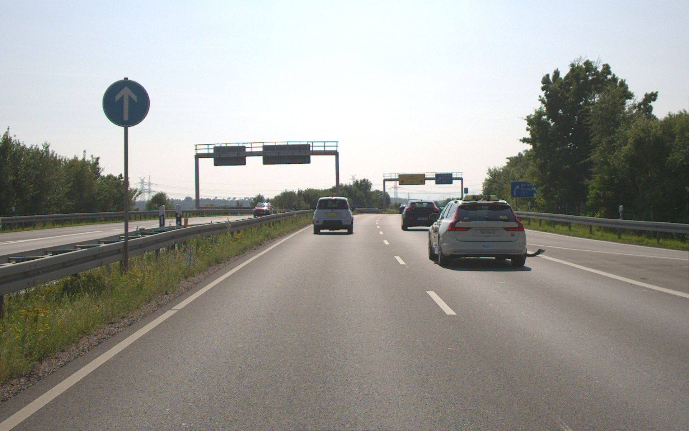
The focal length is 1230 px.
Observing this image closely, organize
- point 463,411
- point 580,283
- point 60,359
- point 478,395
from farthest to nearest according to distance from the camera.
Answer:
1. point 580,283
2. point 60,359
3. point 478,395
4. point 463,411

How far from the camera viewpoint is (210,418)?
8361 millimetres

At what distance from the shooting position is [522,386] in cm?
981

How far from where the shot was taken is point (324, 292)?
19.0 m

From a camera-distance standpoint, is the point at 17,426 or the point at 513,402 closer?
the point at 17,426

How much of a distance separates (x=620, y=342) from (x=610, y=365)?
6.85 ft

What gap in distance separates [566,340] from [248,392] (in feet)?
15.5

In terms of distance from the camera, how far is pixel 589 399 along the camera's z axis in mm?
9333

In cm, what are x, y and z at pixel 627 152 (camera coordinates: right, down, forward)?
(1247, -253, 5379)

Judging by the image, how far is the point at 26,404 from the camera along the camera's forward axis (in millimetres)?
8817

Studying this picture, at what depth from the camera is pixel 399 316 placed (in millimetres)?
15354

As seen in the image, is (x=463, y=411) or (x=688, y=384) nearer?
(x=463, y=411)

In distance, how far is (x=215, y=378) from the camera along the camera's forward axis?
10148 mm

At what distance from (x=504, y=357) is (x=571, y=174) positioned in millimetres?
58301

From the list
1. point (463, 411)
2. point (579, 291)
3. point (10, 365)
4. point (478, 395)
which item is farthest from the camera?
point (579, 291)

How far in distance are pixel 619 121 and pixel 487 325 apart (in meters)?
45.3

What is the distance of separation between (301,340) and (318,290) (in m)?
6.52

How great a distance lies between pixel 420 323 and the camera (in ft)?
47.4

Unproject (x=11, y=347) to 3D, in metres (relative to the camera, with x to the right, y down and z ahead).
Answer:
(-2.78, 1.14, 10.35)

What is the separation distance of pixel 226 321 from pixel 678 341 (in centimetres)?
516

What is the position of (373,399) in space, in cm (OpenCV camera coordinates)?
(23, 139, 915)

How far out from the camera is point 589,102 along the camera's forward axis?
6806 centimetres
